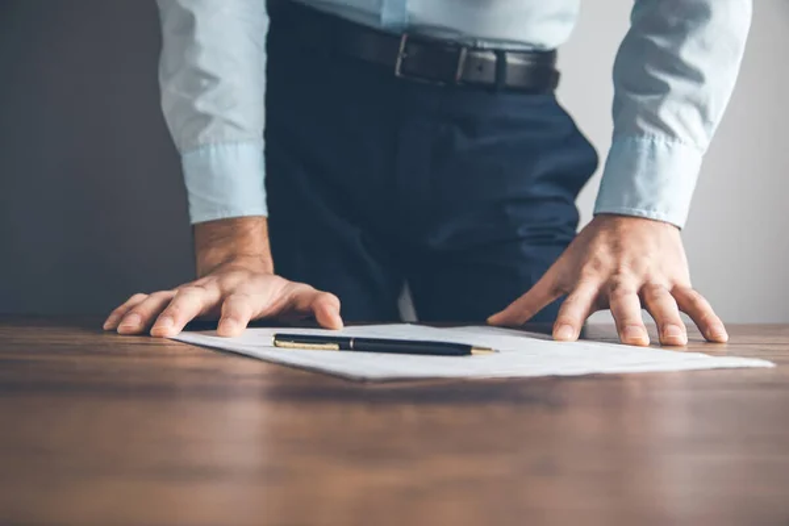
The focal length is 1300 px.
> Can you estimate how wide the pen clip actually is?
0.3 cm
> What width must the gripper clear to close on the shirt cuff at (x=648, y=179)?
8.2 cm, roughly.
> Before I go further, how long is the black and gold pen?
It measures roughly 14.2 cm.
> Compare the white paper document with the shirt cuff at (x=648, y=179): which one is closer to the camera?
The white paper document is nearer.
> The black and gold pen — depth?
81.5 cm or so.
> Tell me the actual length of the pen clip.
Around 4.1 cm, longest side.
